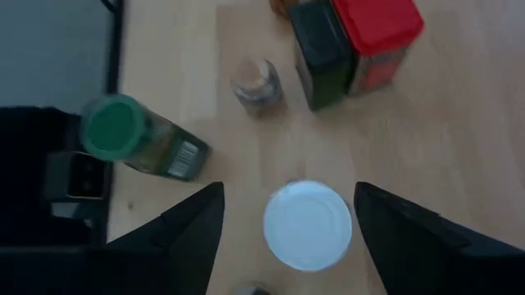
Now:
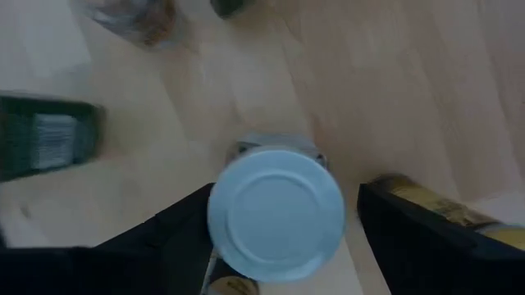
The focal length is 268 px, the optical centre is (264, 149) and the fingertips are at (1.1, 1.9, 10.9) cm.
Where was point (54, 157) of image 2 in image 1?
[179, 170]
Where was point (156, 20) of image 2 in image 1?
[271, 103]
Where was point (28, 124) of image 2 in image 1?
[180, 144]
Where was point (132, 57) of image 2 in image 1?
[243, 121]
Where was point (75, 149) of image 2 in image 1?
[189, 170]
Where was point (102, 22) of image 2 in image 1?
[239, 96]
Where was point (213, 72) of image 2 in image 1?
[295, 144]
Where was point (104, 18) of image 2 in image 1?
[241, 94]
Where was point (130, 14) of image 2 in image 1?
[256, 96]
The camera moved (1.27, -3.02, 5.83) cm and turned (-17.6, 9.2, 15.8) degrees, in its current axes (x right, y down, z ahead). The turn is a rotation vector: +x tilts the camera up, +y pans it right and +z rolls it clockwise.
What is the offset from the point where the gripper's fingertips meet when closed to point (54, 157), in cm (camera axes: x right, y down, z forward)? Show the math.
In image 1: (179, 170)
Lens distortion: small
With the camera's turn undone = (179, 170) rotated by (17.6, -9.2, -15.8) degrees = (126, 117)
Shift in x = 126 - 54 = 72 px
Pixels from centre = 126 - 264 = -138 px
Depth = (focal length · move right - pixels from centre · move ahead) / shift = (268 · 1.27 - (-138) · 5.83) / 72 = (340.36 - (-804.54)) / 72 = 1144.9 / 72 = 15.9 cm
Right of the camera ≈ -12.7 cm
Down from the camera ≈ 0.5 cm
Offset = (right, down, depth) - fingertips = (-12.7, 0.5, 15.9) - (1.1, 1.9, 10.9) = (-13.8, -1.4, 5.0) cm
If I closed now, would that point be between the fingertips? no
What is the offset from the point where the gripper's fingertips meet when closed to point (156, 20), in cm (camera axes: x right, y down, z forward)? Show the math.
In image 1: (271, 103)
Lens distortion: small
With the camera's turn undone = (271, 103) rotated by (17.6, -9.2, -15.8) degrees = (200, 16)
Shift in x = 200 - 156 = 44 px
Pixels from centre = 200 - 264 = -64 px
Depth = (focal length · move right - pixels from centre · move ahead) / shift = (268 · 1.27 - (-64) · 5.83) / 44 = (340.36 - (-373.12)) / 44 = 713.48 / 44 = 16.2 cm
Right of the camera = (x - centre x) · depth / focal length = (156 - 264) · 16.2 / 268 = -6.5 cm
Down from the camera = (y - centre y) · depth / focal length = (20 - 149) · 16.2 / 268 = -7.8 cm
Offset = (right, down, depth) - fingertips = (-6.5, -7.8, 16.2) - (1.1, 1.9, 10.9) = (-7.6, -9.7, 5.3) cm
If I closed now, would that point be between the fingertips? no
